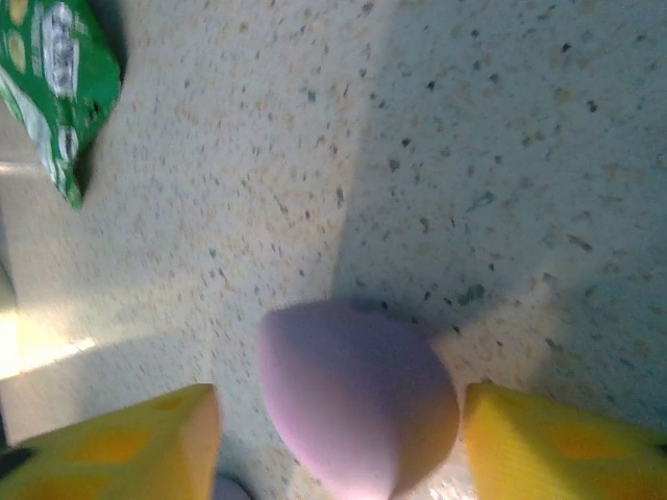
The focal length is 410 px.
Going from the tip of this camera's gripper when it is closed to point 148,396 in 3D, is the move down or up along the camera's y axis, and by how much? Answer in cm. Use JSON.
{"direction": "down", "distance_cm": 4.6}

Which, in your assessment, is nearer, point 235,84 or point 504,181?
point 504,181

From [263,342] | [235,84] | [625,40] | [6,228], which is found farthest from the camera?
[6,228]

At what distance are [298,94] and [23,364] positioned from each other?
479 mm

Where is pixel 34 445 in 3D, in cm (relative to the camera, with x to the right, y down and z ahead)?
(-4.9, 3.1, 6.5)

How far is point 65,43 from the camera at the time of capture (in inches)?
7.43

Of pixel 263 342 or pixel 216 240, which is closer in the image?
pixel 263 342

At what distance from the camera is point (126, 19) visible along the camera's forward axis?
0.624 ft

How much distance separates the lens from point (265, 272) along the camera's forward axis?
0.147 meters

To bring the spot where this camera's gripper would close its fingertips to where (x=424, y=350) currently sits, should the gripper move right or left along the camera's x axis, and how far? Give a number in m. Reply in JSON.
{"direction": "right", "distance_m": 0.019}

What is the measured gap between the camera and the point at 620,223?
77mm

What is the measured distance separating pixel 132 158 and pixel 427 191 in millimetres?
165

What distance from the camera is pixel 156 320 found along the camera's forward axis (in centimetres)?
21.0

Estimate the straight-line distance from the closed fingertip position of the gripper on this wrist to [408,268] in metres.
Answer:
0.039

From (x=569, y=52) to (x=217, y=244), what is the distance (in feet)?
0.433

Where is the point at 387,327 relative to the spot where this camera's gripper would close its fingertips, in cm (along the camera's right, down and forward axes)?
(1.1, -1.8, 0.1)

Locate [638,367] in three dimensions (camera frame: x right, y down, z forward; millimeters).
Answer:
(59, 22, 78)

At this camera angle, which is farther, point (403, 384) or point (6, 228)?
point (6, 228)

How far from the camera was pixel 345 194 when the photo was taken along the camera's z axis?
0.391ft

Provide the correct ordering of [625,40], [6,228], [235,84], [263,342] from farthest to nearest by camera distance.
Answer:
[6,228], [235,84], [263,342], [625,40]

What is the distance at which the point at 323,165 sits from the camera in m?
0.123

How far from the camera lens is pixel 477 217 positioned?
95mm

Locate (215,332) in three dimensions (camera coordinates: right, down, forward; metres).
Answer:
(-0.051, 0.034, 0.175)

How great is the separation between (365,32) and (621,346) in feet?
0.312

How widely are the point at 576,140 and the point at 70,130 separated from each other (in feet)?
0.802

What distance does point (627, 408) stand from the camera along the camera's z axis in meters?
0.080

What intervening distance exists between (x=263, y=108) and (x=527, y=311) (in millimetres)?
103
